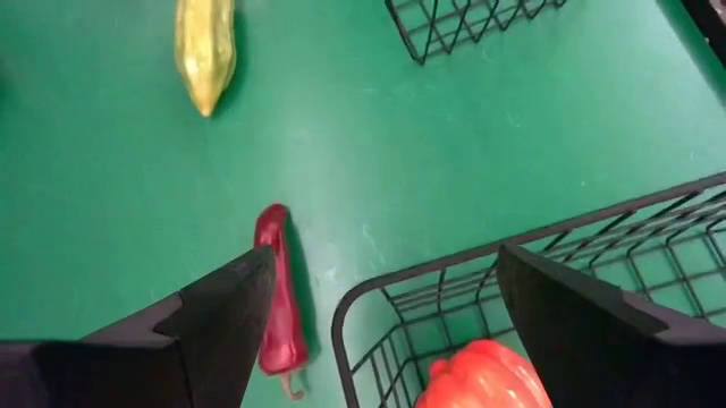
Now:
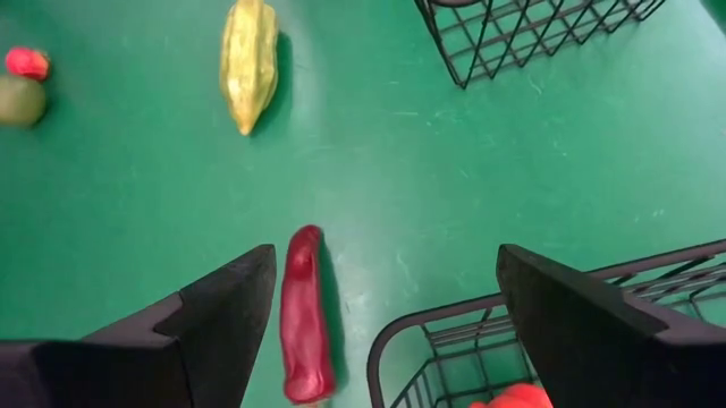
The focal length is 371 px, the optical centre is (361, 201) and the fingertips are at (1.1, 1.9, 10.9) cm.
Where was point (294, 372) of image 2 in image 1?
[267, 345]
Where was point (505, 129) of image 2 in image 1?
[461, 102]
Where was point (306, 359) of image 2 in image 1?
[279, 332]
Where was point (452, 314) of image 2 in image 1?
[409, 276]
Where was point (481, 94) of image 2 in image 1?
[439, 69]
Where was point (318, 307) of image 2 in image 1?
[287, 283]
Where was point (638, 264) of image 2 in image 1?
[575, 220]
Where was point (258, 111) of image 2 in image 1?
[218, 92]
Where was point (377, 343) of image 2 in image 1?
[339, 309]
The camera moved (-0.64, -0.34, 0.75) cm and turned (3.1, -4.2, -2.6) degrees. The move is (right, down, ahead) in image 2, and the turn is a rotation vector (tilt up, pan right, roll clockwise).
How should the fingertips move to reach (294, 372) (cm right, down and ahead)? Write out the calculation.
In image 1: (267, 345)
Lens distortion: small
With the camera's turn undone = (267, 345) rotated by (-3.1, 4.2, 2.6) degrees = (287, 362)
Parallax in y = 362 - 372 = -10 px
Pixels from centre = 362 - 201 = 161 px
Depth = (focal length * move down - pixels from centre * move ahead) / parallax = (371 * (-0.34) - 161 * 0.75) / (-10) = (-126.14 - 120.75) / (-10) = -246.89 / (-10) = 24.7 cm
Right of the camera = (x - centre x) * depth / focal length = (294 - 361) * 24.7 / 371 = -4.5 cm
Down from the camera = (y - centre y) * depth / focal length = (372 - 201) * 24.7 / 371 = 11.4 cm
Offset = (right, down, depth) - fingertips = (-4.5, 11.4, 24.7) - (1.1, 1.9, 10.9) = (-5.6, 9.5, 13.8) cm
Between the fingers? no
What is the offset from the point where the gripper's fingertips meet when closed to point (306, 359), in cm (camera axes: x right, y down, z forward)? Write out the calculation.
In image 1: (279, 332)
Lens distortion: small
With the camera's turn undone = (279, 332) rotated by (-3.1, 4.2, 2.6) degrees = (299, 350)
Parallax in y = 350 - 359 = -9 px, too small to triangulate
Depth ~ 24.4 cm
Right of the camera = (x - centre x) * depth / focal length = (306 - 361) * 24.4 / 371 = -3.6 cm
Down from the camera = (y - centre y) * depth / focal length = (359 - 201) * 24.4 / 371 = 10.4 cm
Offset = (right, down, depth) - fingertips = (-3.6, 10.4, 24.4) - (1.1, 1.9, 10.9) = (-4.7, 8.5, 13.5) cm
Between the fingers? no
